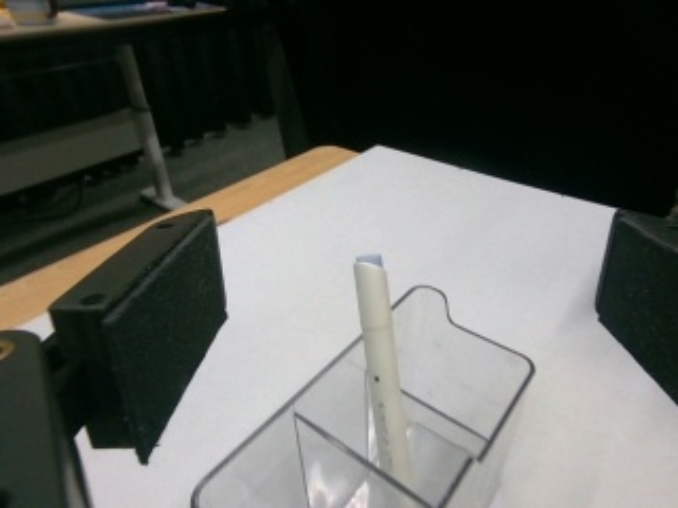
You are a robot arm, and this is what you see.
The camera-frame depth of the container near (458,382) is 21.4 cm.
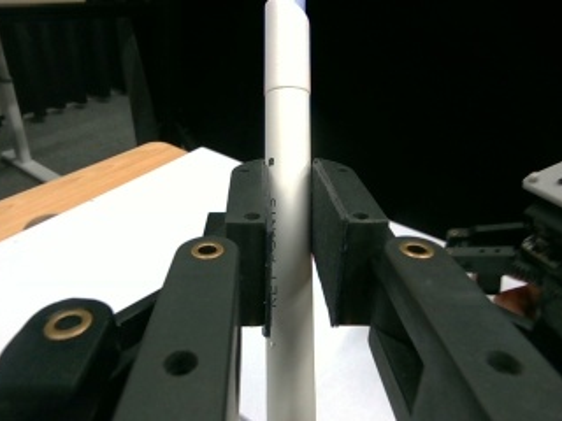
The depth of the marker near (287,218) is 9.7 cm.
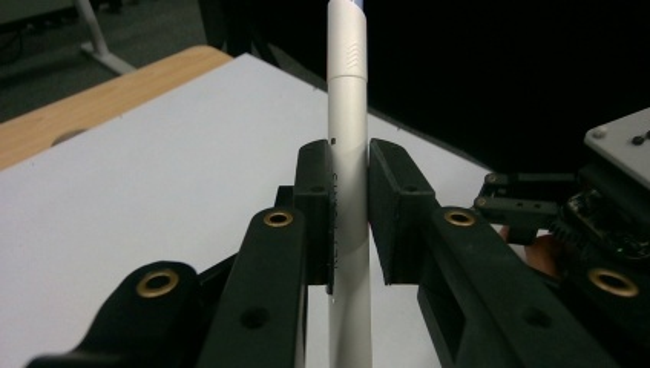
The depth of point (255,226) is 7.0 cm.
